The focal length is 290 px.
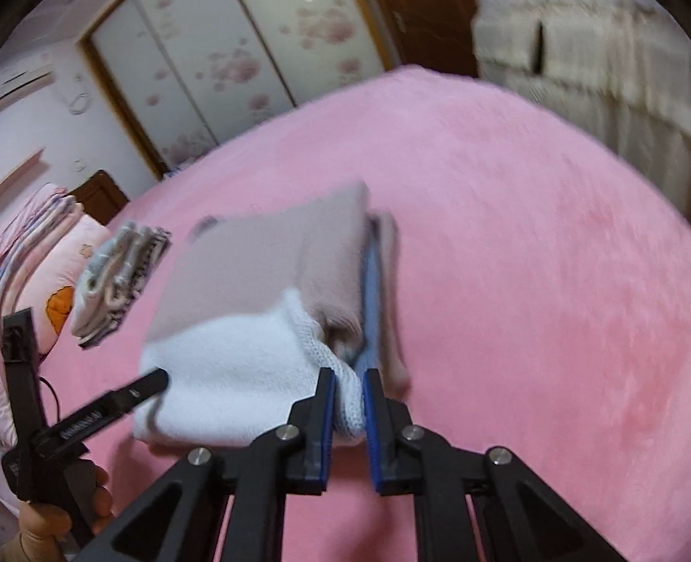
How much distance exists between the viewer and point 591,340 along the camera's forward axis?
5.02 inches

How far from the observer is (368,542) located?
103mm

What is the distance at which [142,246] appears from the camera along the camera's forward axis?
0.498m

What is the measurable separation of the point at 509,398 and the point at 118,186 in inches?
92.45

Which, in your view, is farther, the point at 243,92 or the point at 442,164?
the point at 243,92

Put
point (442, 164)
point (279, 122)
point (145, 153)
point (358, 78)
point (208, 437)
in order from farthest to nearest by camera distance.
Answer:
point (145, 153)
point (358, 78)
point (279, 122)
point (442, 164)
point (208, 437)

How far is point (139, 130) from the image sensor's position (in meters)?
1.811

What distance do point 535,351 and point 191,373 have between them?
22.7cm

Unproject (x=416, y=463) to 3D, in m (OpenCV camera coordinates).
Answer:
(0.020, 0.049, 0.065)

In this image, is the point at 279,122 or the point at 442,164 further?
the point at 279,122

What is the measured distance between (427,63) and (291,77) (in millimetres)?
1308

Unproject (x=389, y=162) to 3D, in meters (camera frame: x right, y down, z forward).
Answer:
(0.059, -0.164, 0.370)

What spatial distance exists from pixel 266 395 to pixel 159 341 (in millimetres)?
135

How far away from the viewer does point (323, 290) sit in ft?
0.537

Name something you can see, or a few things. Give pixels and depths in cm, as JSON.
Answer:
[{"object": "sweater", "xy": [271, 278], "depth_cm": 19.9}]

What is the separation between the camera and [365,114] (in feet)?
2.074

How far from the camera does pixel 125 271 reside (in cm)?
44.3

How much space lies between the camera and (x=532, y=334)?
0.494ft
